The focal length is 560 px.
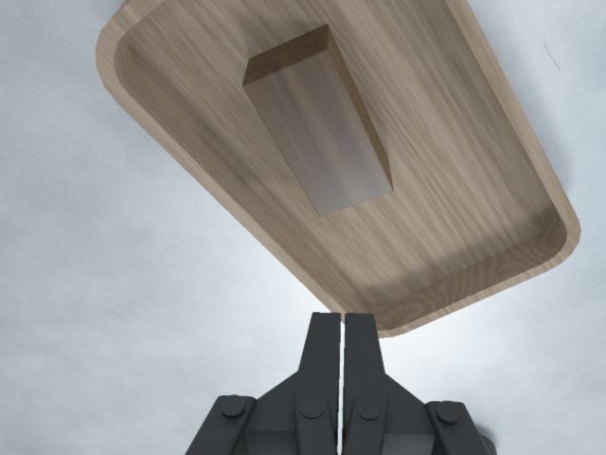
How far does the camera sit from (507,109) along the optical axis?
0.208m

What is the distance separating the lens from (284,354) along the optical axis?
339 mm

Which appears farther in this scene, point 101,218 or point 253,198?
point 101,218

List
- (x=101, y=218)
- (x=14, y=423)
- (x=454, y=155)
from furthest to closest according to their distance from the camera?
1. (x=14, y=423)
2. (x=101, y=218)
3. (x=454, y=155)

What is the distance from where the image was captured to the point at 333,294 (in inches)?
11.00

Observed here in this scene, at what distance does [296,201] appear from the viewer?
262mm

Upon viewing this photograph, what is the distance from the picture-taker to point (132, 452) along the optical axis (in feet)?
1.358

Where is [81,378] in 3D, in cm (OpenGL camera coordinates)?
(-13.7, -9.4, -35.8)

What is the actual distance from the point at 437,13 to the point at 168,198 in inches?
5.70

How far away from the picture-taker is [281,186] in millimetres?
257

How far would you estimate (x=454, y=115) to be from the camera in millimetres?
231

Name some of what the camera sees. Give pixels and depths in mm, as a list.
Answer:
- tray [421,117]: 232 mm
- block [319,120]: 208 mm

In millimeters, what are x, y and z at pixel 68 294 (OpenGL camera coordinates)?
(-125, -36, -310)

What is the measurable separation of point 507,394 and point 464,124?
212mm

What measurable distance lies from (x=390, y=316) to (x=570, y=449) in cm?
22.2

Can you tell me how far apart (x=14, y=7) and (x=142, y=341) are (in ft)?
0.626

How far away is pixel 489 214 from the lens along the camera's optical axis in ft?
0.866

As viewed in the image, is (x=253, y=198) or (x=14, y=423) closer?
(x=253, y=198)
